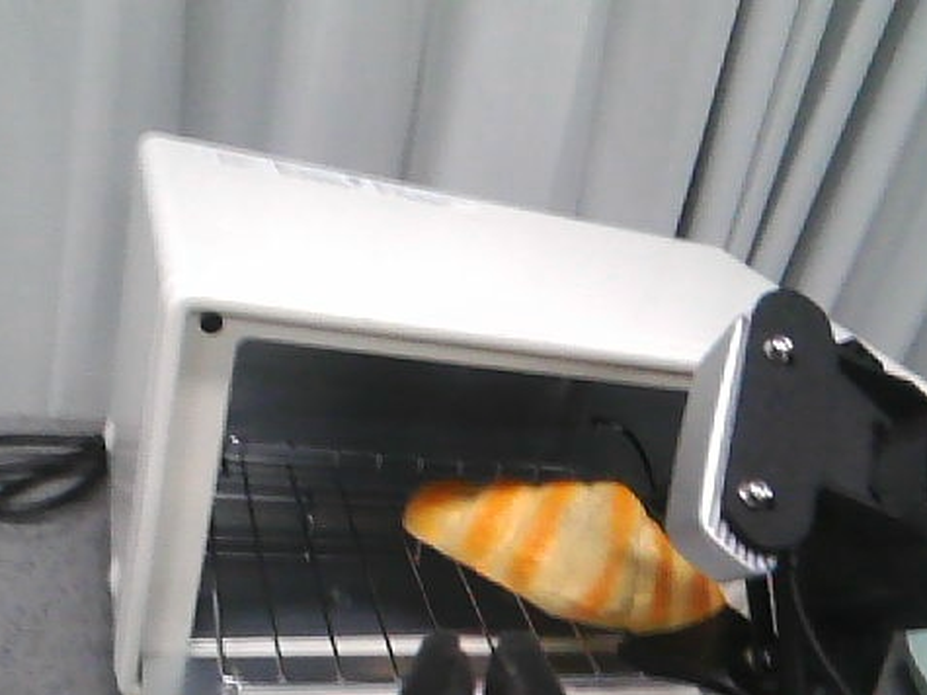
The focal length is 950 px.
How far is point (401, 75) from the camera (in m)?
0.627
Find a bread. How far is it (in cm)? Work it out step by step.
Location: (580, 547)
Endpoints: (554, 614), (576, 481)
Size in the image = √((576 - 554)² + (614 - 481)²) = 135 px
Actual size ≈ 6.1 cm
Distance = focal length × actual size / size in the image = 950 × 6.1 / 135 = 42.9 cm
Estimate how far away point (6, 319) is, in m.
0.584
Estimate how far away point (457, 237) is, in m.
0.478
